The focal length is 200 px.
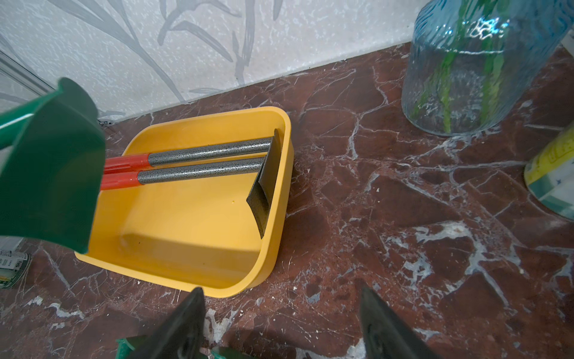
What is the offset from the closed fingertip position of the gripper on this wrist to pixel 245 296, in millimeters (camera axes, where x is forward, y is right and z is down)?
(172, -47, 92)

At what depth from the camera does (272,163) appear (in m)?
0.272

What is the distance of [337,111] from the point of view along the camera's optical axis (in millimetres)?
355

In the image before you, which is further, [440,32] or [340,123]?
[340,123]

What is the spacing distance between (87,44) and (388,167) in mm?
720

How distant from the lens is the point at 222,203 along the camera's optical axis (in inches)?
13.68

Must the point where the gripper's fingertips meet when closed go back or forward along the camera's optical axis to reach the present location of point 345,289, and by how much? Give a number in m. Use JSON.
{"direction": "forward", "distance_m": 0.138}

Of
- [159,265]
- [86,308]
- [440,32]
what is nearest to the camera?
[440,32]

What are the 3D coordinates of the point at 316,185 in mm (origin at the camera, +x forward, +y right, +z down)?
(306, 55, 6)

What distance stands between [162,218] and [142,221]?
0.163ft

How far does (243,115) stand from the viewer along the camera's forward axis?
33.2cm

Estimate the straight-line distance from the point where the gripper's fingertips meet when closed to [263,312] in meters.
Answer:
0.188

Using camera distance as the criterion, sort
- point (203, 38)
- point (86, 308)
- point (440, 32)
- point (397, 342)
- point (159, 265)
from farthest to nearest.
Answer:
point (203, 38) > point (86, 308) > point (159, 265) > point (440, 32) > point (397, 342)

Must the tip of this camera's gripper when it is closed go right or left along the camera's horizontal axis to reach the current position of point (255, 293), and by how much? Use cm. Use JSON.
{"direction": "left", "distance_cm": 3.3}

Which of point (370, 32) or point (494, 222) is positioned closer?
point (494, 222)

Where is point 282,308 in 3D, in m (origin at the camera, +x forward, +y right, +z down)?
(0.246, 0.003, 0.146)

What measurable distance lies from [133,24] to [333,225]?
22.55 inches

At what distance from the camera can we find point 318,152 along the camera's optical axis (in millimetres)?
331

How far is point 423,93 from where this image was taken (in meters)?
0.253

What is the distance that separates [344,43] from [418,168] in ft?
0.999

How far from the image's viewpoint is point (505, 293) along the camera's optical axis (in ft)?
0.617

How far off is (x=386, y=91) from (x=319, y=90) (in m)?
0.120

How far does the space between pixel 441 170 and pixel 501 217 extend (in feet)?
0.232

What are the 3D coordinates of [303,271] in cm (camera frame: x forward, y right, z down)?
(25.7, 3.0, 10.8)

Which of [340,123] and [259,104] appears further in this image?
[259,104]

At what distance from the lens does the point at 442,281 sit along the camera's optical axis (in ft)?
0.679

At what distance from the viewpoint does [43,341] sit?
351mm
